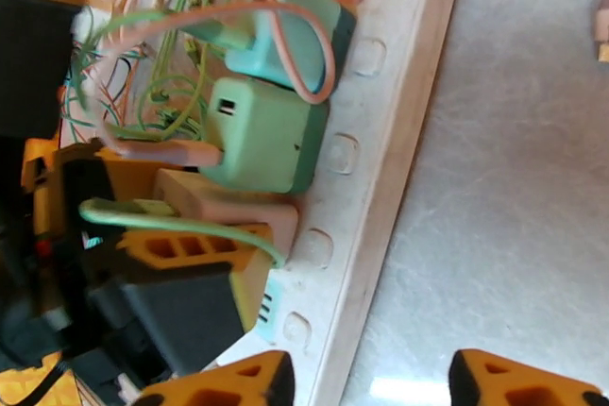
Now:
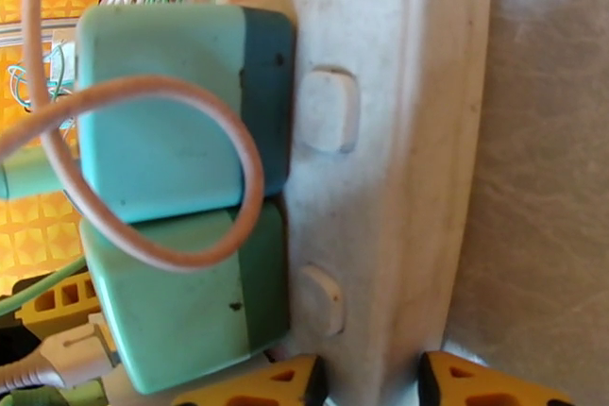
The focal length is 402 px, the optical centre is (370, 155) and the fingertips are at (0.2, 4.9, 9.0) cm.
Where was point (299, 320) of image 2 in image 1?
[320, 175]
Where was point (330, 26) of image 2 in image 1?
[376, 21]
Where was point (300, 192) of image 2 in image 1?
[342, 96]
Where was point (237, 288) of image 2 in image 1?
[301, 136]
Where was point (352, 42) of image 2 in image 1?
[386, 29]
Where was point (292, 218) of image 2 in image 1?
[332, 111]
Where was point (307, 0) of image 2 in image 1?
[364, 9]
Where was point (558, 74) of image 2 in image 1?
[475, 66]
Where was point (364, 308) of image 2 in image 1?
[371, 149]
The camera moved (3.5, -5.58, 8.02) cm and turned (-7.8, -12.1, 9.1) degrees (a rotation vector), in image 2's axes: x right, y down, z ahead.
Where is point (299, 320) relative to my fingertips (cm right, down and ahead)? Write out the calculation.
In image 1: (320, 175)
Lens distortion: small
Without the rotation = (320, 175) rotated by (7.8, 12.1, -9.1) degrees = (404, 121)
Parallax in y = 121 - 320 = -199 px
Pixels from centre = 121 - 155 = -34 px
Depth = (focal length * move down - pixels from centre * move ahead) / parallax = (402 * (-5.58) - (-34) * 8.02) / (-199) = (-2243.16 - (-272.68)) / (-199) = -1970.48 / (-199) = 9.9 cm
Right of the camera ~ -1.9 cm
Down from the camera ~ 4.4 cm
Offset = (right, down, depth) - fingertips = (-1.9, 4.4, 9.9) - (0.2, 4.9, 9.0) = (-2.1, -0.5, 0.9) cm
Between the fingers? maybe
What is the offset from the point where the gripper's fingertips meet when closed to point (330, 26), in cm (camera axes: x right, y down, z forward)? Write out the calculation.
In image 1: (376, 21)
Lens distortion: small
Without the rotation = (376, 21) rotated by (7.8, 12.1, -9.1) degrees = (437, -53)
Parallax in x = 437 - 330 = 107 px
Pixels from centre = 437 - 370 = 67 px
Depth = (focal length * move right - pixels from centre * move ahead) / parallax = (402 * 3.5 - 67 * 8.02) / 107 = (1407 - 537.34) / 107 = 869.66 / 107 = 8.1 cm
Right of the camera = (x - centre x) * depth / focal length = (330 - 370) * 8.1 / 402 = -0.8 cm
Down from the camera = (y - centre y) * depth / focal length = (26 - 155) * 8.1 / 402 = -2.6 cm
Offset = (right, down, depth) - fingertips = (-0.8, -2.6, 8.1) - (0.2, 4.9, 9.0) = (-1.0, -7.5, -0.9) cm
Between the fingers? no
